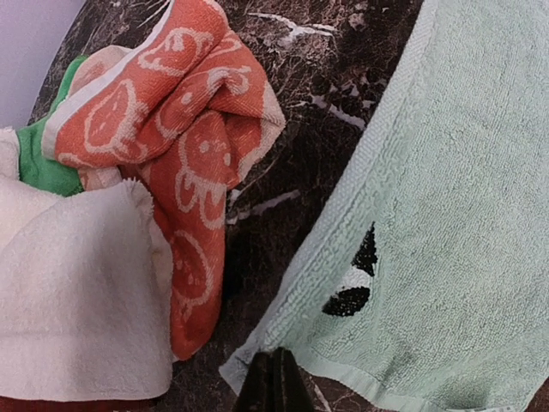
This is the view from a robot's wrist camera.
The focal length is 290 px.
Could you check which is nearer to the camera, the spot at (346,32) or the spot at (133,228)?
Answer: spot at (133,228)
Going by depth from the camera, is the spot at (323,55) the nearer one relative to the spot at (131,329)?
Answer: No
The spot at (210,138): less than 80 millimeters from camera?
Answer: No
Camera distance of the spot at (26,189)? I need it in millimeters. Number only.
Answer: 126
